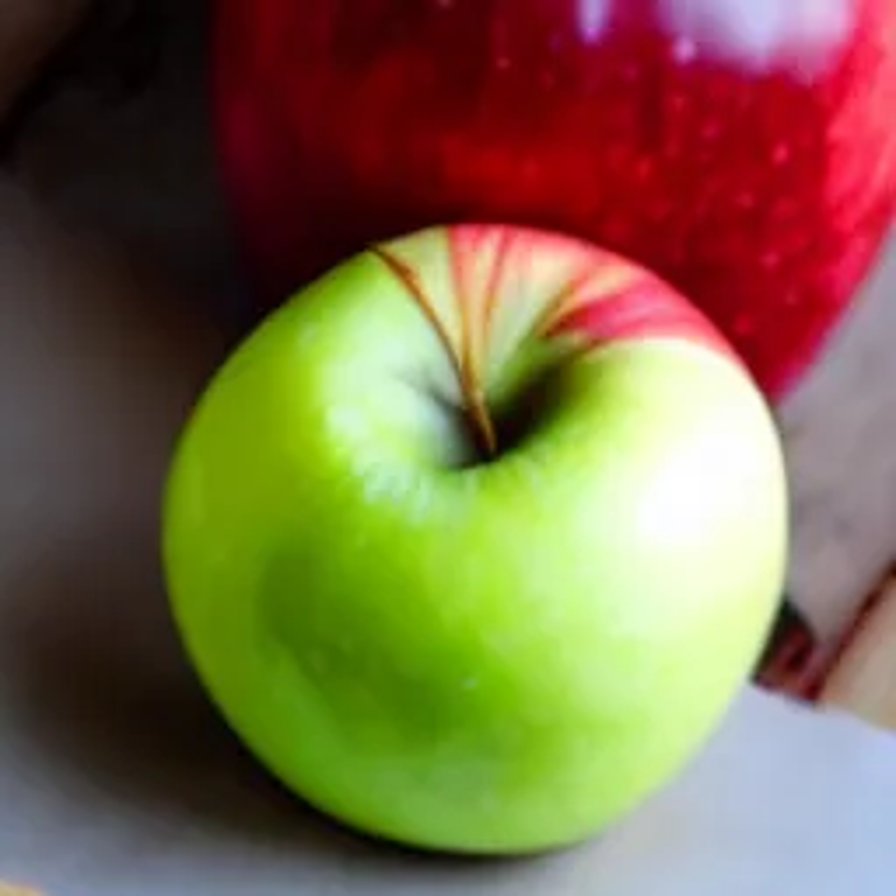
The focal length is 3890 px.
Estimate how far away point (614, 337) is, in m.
0.444
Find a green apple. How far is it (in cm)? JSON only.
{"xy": [481, 540], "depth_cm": 42.9}
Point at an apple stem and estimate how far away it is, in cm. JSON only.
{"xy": [453, 355], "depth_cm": 44.6}
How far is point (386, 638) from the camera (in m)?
0.435
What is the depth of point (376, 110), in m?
0.474
